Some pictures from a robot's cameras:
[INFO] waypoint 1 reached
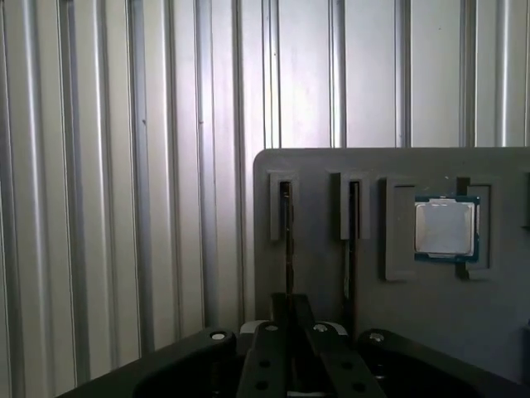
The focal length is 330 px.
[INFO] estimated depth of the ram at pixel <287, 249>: 17.5 cm.
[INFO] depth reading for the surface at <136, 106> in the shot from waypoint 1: 19.2 cm.
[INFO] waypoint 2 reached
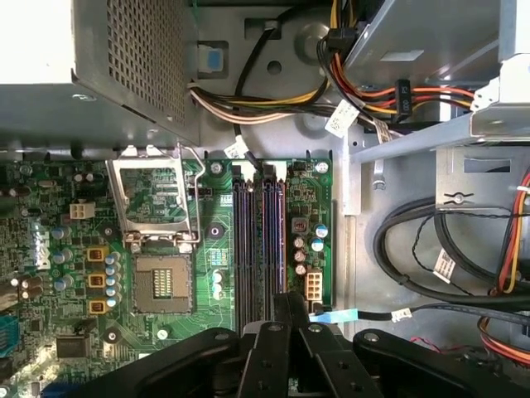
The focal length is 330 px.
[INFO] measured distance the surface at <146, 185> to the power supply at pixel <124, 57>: 12.7 cm.
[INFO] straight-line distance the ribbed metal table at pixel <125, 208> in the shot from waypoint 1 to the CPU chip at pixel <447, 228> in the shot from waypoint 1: 18.5 cm.
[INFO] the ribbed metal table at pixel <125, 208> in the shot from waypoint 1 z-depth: 19.4 cm.
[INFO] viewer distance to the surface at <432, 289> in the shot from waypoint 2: 22.6 cm.
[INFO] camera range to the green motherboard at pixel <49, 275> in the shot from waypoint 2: 22.9 cm.
